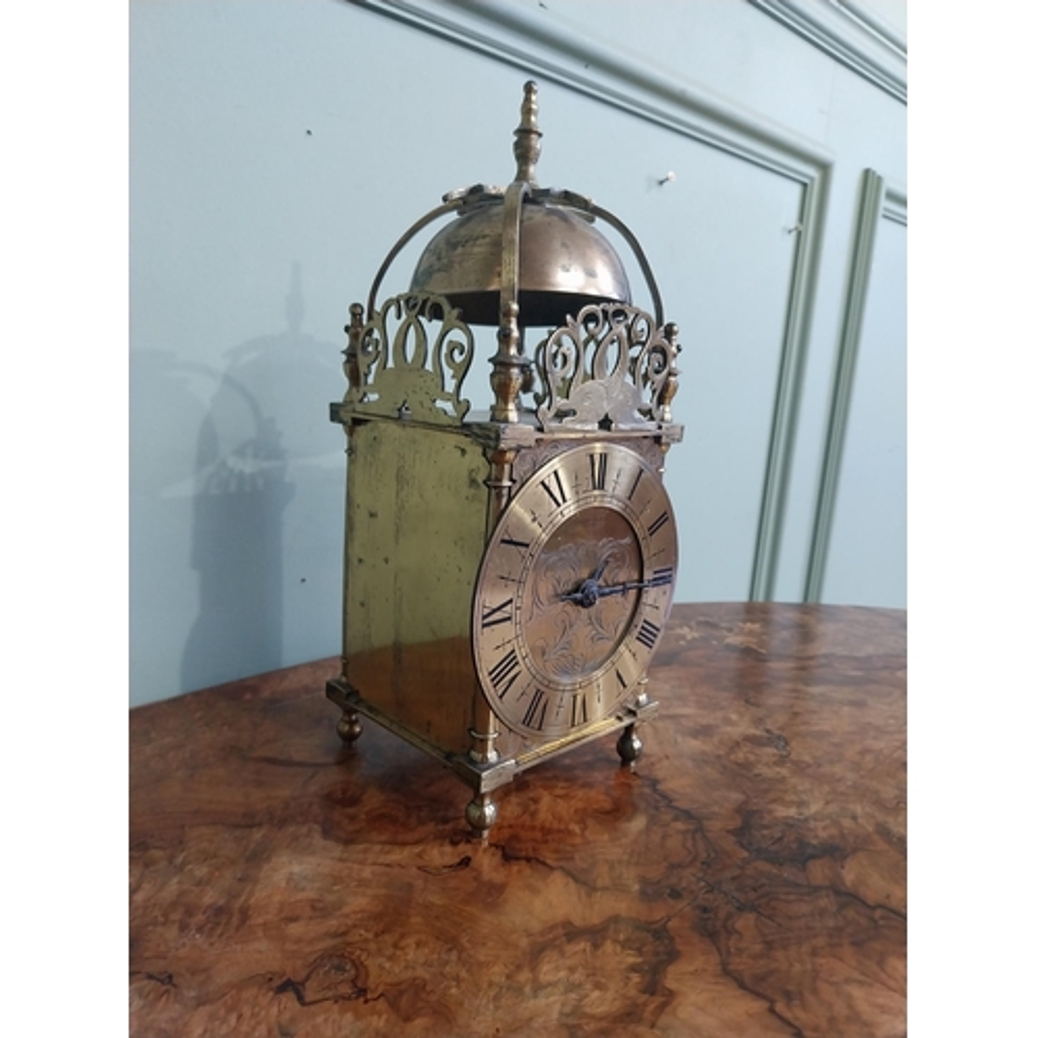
> The engraved brass dial at <574, 590> length (inches)? No need to be exact.
5 inches.
> how far apart the engraved brass dial at <574, 590> and the clock case at <482, 457>
[a] 6 inches
[b] 3 inches
[b] 3 inches
> How long does the brass side panel measure from end to end?
[a] 1 inch
[b] 2 inches
[c] 5 inches
[c] 5 inches
> Depth to the brass side panel, please.
[a] 56 inches
[b] 16 inches
[c] 37 inches
[d] 24 inches
[b] 16 inches
